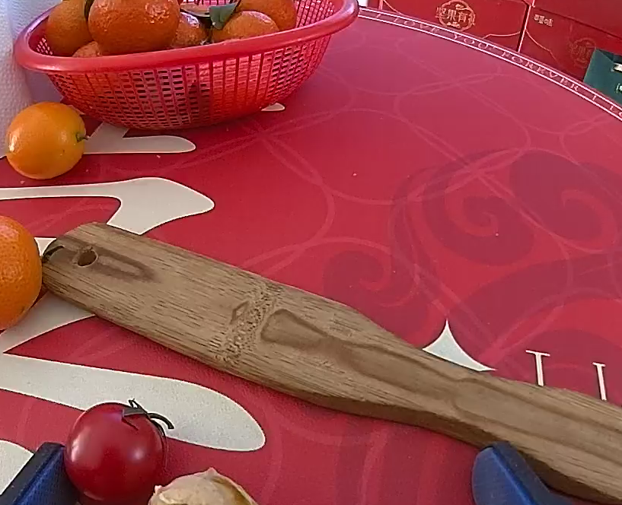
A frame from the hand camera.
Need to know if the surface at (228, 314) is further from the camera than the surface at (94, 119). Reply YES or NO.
NO
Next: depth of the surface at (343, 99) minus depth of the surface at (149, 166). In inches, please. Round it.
2 inches
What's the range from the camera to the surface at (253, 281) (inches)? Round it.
5 inches
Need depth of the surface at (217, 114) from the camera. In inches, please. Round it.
8 inches
